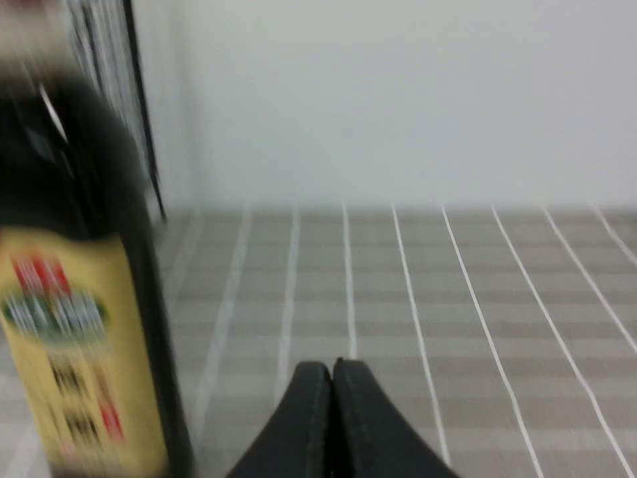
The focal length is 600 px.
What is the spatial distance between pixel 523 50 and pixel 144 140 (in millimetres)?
340

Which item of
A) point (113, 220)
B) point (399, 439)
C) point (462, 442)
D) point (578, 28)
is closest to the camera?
point (399, 439)

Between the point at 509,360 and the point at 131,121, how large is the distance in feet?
1.227

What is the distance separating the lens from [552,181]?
57.8 cm

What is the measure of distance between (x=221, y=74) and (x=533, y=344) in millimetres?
336

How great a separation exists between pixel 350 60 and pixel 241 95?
100mm

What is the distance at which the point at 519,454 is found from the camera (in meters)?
0.347

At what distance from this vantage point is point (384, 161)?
1.862 ft

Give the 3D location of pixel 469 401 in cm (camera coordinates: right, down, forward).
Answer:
(9.6, 10.4, 38.5)

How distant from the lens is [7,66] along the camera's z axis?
0.658 feet

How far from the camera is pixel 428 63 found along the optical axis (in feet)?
1.708

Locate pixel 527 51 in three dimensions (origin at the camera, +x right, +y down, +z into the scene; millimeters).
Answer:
(177, -159, 518)

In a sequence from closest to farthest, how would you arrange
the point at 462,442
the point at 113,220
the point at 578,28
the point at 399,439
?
the point at 399,439 < the point at 113,220 < the point at 462,442 < the point at 578,28

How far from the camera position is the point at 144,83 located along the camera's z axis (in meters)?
0.533

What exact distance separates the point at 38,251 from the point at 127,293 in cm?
3.8

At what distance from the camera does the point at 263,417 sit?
1.238 ft

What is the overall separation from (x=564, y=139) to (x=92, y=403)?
0.465 m

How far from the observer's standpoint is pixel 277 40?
20.06 inches

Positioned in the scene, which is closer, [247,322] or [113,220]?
[113,220]

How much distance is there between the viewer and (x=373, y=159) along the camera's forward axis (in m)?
0.566

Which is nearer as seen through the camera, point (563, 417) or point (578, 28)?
point (563, 417)

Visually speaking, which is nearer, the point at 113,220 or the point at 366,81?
the point at 113,220

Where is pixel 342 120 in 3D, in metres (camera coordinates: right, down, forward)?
(0.021, -0.107, 0.547)
